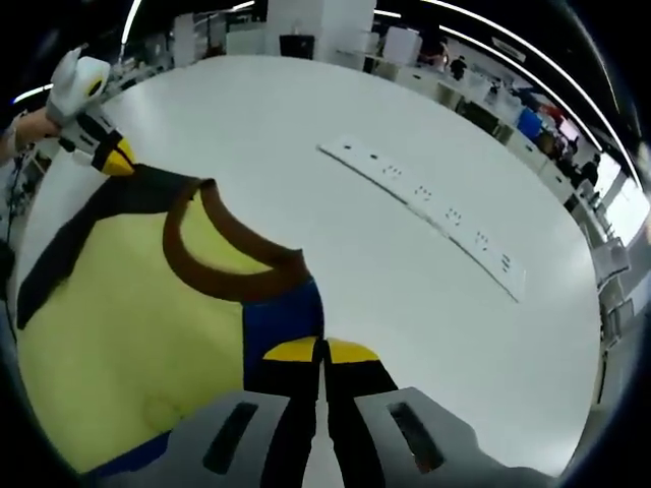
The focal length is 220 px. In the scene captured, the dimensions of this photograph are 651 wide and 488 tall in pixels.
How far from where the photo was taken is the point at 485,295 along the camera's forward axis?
0.496 ft

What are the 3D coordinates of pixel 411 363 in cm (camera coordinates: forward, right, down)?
(11.7, 5.9, 7.9)

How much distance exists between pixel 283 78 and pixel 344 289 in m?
0.591

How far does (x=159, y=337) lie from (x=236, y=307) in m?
0.063

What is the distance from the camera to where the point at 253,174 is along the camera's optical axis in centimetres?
20.3

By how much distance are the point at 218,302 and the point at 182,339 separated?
36mm

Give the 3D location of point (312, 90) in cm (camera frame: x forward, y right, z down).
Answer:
(39.2, -1.9, -34.2)

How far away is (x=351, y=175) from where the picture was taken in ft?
0.712

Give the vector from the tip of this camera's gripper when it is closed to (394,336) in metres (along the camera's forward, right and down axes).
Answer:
(0.001, 0.037, 0.006)

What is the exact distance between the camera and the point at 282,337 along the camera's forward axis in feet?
0.385

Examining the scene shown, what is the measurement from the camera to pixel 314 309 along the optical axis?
12.9cm

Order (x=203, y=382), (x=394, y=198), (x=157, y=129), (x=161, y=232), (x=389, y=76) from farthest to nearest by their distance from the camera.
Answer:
(x=389, y=76)
(x=157, y=129)
(x=394, y=198)
(x=161, y=232)
(x=203, y=382)

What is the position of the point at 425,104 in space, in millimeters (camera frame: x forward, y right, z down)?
(481, 306, -412)

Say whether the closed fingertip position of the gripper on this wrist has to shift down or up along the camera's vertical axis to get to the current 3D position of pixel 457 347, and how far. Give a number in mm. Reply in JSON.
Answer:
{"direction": "down", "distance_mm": 22}

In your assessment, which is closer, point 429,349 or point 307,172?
point 429,349

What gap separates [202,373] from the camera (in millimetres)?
98

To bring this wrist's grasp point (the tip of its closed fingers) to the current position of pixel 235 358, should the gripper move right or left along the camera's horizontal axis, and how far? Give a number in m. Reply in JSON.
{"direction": "left", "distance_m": 0.062}

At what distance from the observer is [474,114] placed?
1796 mm

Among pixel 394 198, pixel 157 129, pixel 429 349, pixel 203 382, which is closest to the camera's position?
pixel 203 382

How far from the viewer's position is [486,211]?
0.220 m

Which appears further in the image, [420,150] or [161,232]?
[420,150]

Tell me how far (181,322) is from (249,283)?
0.056m

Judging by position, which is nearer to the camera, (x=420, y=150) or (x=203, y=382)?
(x=203, y=382)

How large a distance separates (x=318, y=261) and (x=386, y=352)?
0.079 m

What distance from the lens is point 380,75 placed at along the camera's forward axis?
10.435ft

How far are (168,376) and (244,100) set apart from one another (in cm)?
44.8

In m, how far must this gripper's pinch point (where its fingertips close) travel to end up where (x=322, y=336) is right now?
0.013
